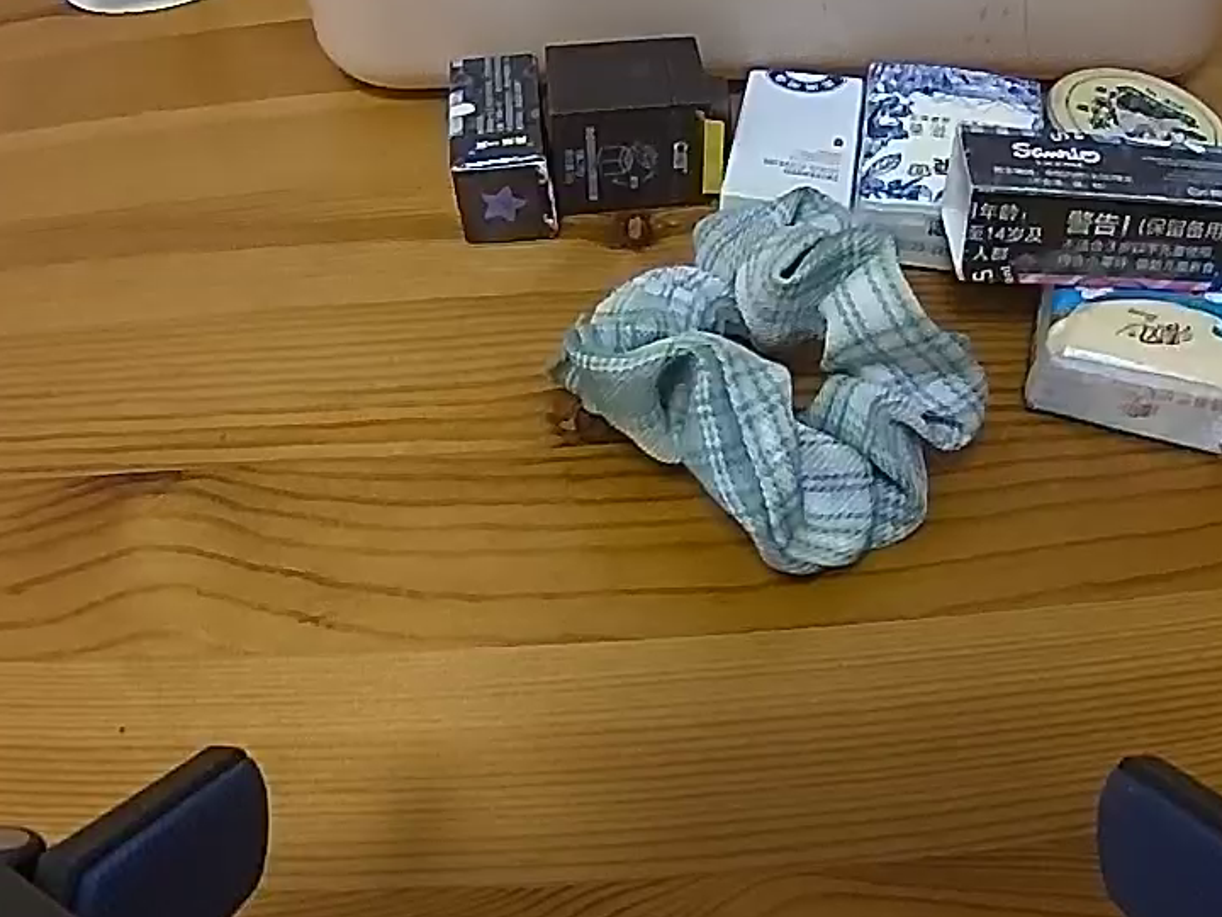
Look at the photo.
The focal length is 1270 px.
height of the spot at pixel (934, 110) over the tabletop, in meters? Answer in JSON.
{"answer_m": 0.022}

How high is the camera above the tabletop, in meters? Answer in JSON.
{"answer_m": 0.201}

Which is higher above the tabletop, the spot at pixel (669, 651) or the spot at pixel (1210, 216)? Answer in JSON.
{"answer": "spot at pixel (1210, 216)"}

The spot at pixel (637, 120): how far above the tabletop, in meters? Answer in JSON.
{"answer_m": 0.027}

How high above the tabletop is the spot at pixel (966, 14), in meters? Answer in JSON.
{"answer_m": 0.032}

